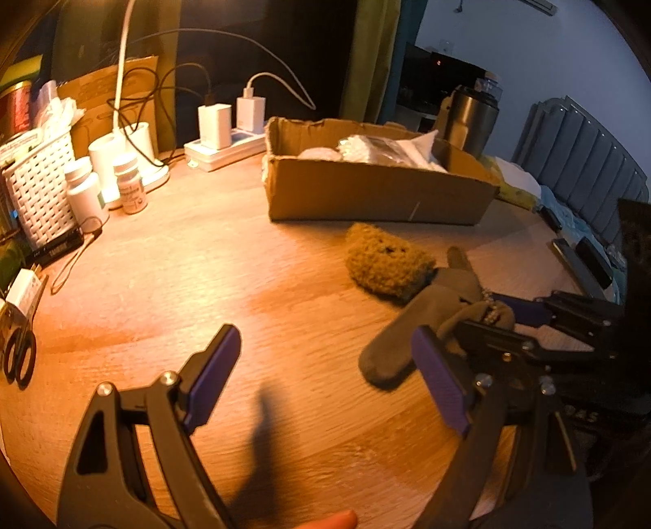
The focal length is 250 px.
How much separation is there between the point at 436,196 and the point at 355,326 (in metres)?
0.156

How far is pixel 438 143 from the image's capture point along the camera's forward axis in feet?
1.003

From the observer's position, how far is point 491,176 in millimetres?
242

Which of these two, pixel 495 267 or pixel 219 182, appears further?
pixel 219 182

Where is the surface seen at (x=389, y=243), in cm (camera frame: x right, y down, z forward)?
(4.9, -1.5, 17.8)

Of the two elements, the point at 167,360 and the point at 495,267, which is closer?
the point at 167,360

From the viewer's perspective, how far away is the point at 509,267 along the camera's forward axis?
23.3cm

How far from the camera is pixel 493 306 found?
0.138 metres

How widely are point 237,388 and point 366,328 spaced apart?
0.091 meters

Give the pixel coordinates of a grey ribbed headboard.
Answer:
(589, 162)

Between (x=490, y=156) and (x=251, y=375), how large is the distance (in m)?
0.494

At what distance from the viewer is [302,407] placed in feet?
0.398

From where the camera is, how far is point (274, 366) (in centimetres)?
13.6

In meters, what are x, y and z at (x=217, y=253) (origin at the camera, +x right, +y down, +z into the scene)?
(-0.086, -0.009, 0.192)

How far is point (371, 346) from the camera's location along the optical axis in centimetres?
14.5

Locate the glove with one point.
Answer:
(407, 337)

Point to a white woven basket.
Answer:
[41, 187]

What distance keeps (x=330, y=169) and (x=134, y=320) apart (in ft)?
0.614

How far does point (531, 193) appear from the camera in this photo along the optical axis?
32.5 centimetres

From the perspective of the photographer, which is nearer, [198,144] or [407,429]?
[407,429]
